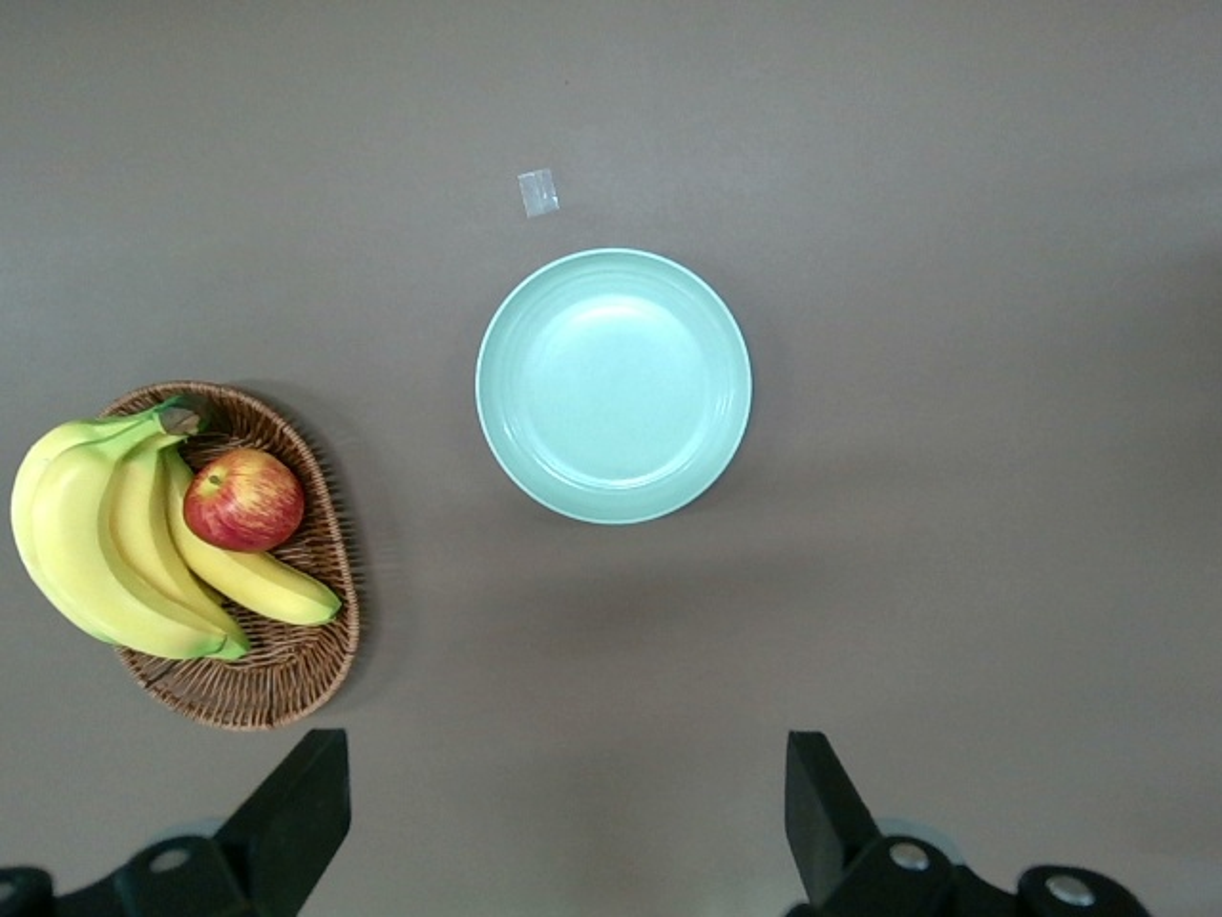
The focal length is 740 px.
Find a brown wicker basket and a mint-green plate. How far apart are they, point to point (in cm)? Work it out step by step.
Brown wicker basket: pixel (294, 667), depth ≈ 59.5 cm
Mint-green plate: pixel (613, 373), depth ≈ 54.7 cm
Offset in the image plane ≈ 34.6 cm
Depth offset = 59.5 - 54.7 = 4.8 cm
Straight-line distance = √(offset in the image plane² + depth offset²) = √(34.6² + 4.8²) = 34.9 cm
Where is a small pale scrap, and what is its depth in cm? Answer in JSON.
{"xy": [537, 186], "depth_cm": 52.8}
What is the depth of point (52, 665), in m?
0.619
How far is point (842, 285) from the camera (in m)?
0.531
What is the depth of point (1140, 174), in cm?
50.7
